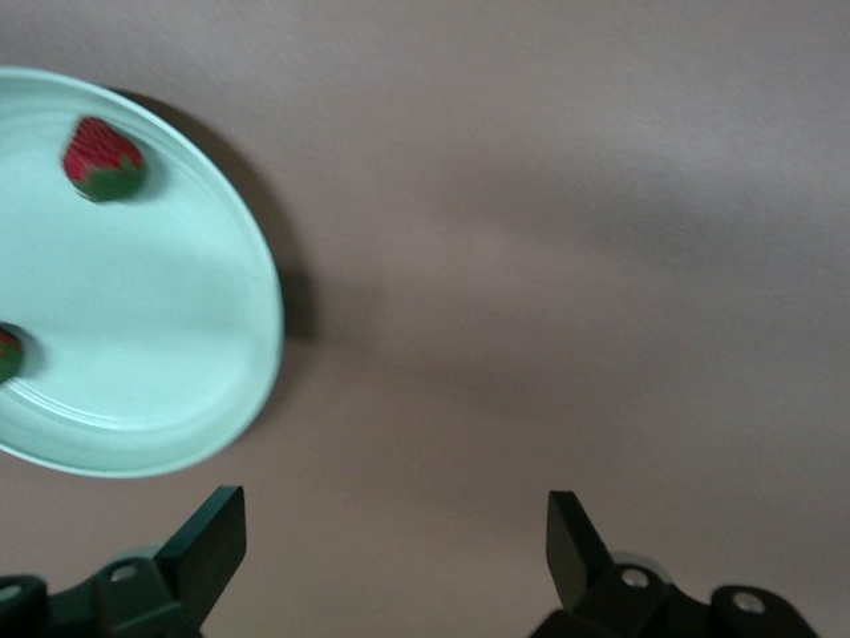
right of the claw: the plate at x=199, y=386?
no
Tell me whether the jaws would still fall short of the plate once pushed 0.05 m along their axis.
yes
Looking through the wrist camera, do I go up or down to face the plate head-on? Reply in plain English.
To face the plate head-on, the arm should shift in its camera frame up.
